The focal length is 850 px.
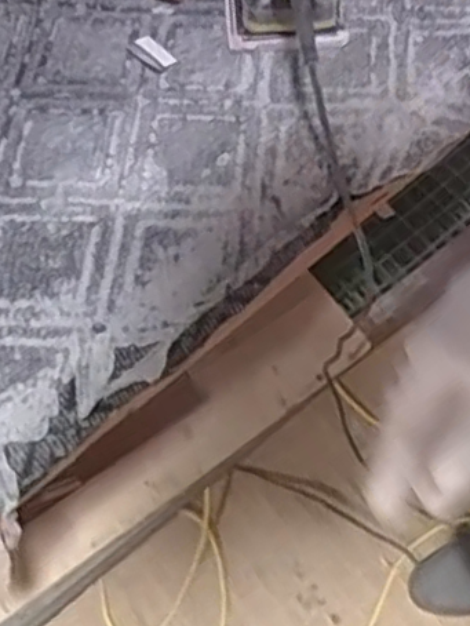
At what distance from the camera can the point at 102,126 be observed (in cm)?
76.5

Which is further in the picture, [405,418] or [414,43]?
[414,43]

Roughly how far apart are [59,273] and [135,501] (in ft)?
2.06

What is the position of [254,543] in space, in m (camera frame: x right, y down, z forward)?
(0.032, 0.355, 1.372)

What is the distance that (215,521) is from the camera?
4.528 ft

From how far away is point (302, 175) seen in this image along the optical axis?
0.72m

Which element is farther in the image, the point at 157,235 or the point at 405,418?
the point at 157,235

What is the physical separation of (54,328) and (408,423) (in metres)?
0.33

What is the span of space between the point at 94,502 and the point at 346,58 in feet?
2.48

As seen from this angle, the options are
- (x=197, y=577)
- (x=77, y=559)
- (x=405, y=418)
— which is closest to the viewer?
(x=405, y=418)

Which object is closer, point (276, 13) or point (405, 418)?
point (405, 418)

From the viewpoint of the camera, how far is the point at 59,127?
764 millimetres

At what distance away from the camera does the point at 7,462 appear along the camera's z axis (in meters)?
0.66

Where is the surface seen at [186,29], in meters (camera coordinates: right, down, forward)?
(-0.048, -0.279, 0.813)

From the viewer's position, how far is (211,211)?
718mm

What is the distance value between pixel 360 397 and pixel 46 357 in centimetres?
84.4

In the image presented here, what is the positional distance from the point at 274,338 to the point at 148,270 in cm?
67.6

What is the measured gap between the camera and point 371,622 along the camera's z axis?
1322 millimetres

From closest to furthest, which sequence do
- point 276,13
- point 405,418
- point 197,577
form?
1. point 405,418
2. point 276,13
3. point 197,577

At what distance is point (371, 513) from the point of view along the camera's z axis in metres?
1.38

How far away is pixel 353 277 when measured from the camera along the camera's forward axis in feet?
5.19

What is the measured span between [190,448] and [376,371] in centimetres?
35.4

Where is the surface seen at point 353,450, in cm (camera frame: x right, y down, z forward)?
(19.4, 22.1, 141.1)
